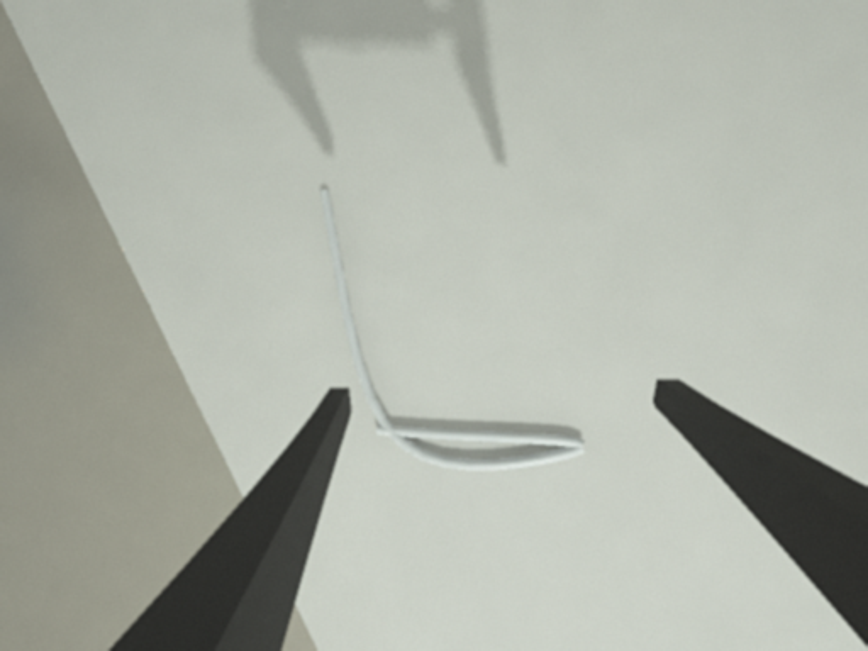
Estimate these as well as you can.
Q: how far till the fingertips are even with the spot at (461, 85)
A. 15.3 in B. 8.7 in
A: B.
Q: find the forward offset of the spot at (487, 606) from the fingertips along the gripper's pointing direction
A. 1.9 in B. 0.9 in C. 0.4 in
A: A.
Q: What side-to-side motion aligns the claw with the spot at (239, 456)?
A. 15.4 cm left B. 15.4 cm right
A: A.
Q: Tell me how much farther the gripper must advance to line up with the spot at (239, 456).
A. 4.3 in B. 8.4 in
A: A.
